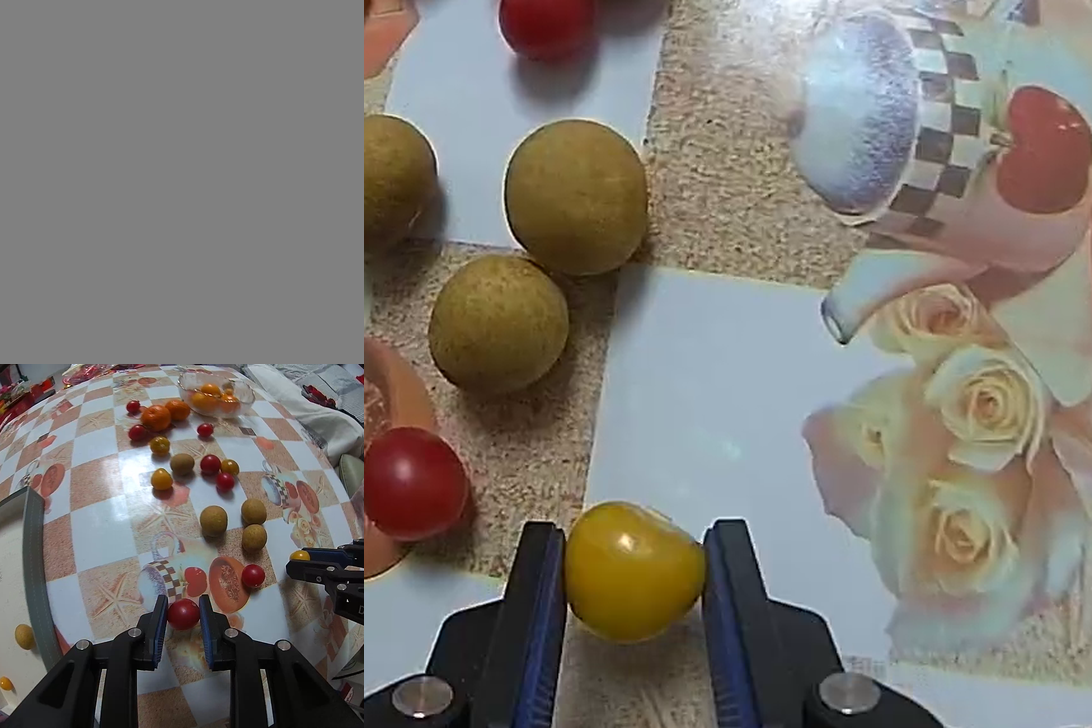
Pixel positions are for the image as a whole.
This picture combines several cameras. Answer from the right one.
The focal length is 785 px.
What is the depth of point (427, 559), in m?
0.156
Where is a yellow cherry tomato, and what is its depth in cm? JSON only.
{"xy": [631, 566], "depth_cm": 10.7}
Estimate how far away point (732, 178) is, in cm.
14.9
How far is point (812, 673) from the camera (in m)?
0.078
